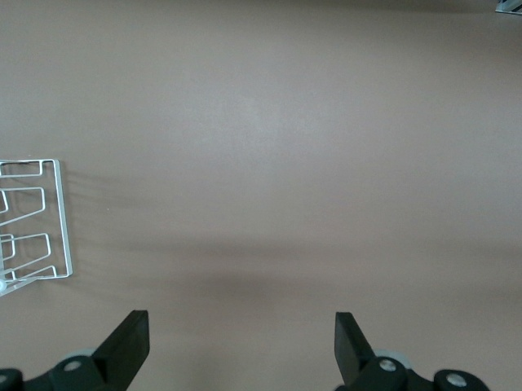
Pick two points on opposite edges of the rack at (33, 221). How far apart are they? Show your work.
Real span ≈ 23.3 cm
Edges: (36, 160), (36, 279)
Apparent span = 279 - 160 = 119 px
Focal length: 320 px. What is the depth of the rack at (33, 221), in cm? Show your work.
Distance from the camera = focal length · real span / apparent span = 320 · 23.3 / 119 = 62.7 cm
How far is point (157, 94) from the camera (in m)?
0.59
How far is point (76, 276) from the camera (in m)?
0.62
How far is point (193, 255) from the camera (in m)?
0.62
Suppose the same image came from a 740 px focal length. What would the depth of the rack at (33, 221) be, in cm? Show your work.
Distance from the camera = focal length · real span / apparent span = 740 · 23.3 / 119 = 144.9 cm
